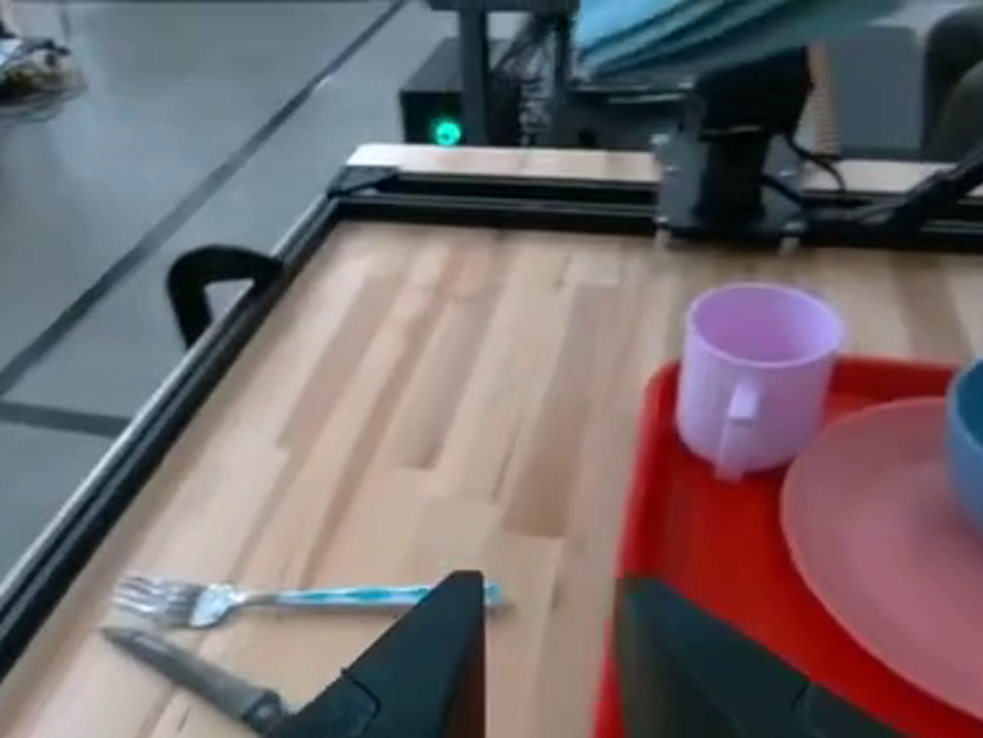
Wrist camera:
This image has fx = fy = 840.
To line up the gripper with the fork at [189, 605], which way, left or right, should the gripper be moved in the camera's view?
Left.
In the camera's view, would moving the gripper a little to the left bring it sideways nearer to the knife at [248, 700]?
Yes.
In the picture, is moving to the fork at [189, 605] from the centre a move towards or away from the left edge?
Towards.
